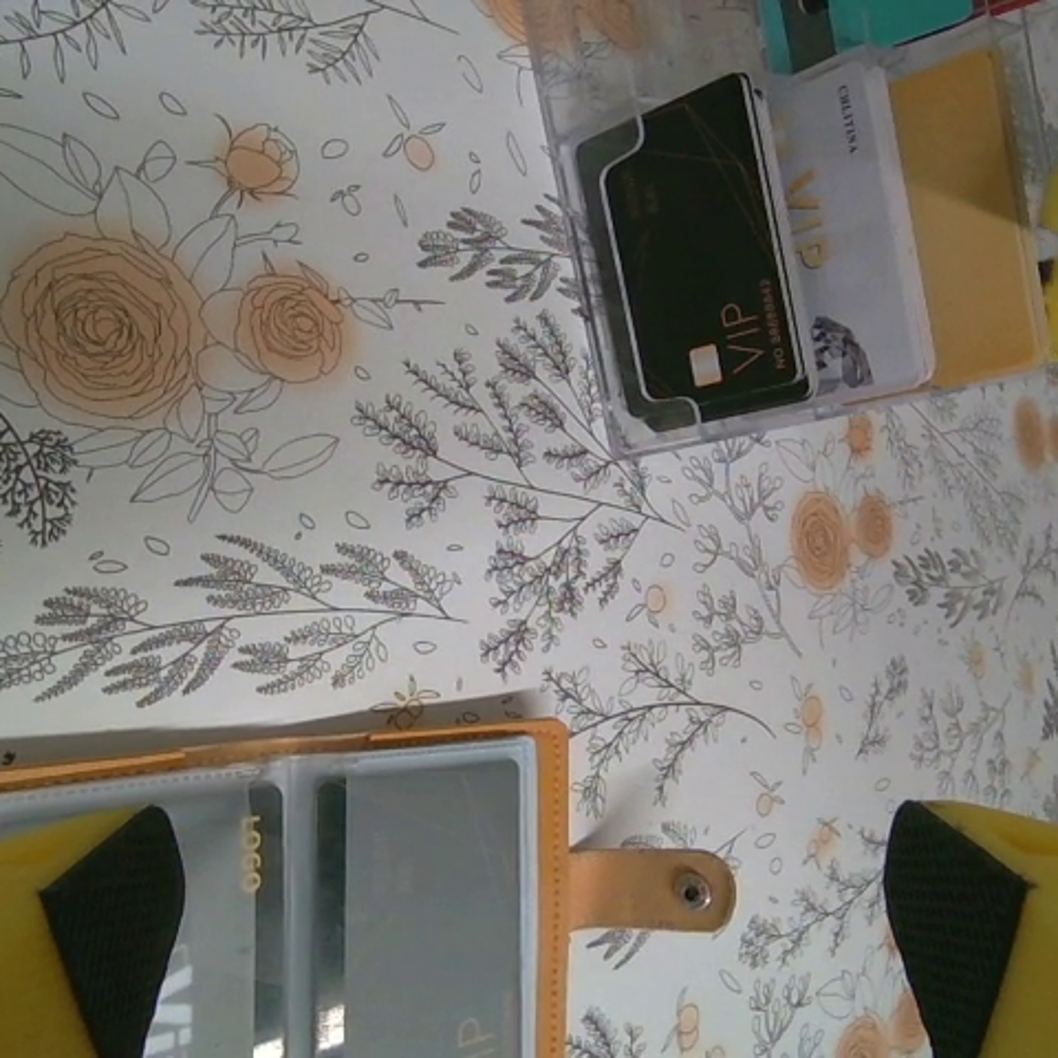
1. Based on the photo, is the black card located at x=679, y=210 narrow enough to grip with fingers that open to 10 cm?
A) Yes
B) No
A)
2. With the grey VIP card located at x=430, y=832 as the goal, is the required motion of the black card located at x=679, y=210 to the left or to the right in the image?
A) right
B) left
B)
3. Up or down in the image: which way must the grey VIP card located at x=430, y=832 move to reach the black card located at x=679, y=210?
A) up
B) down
A)
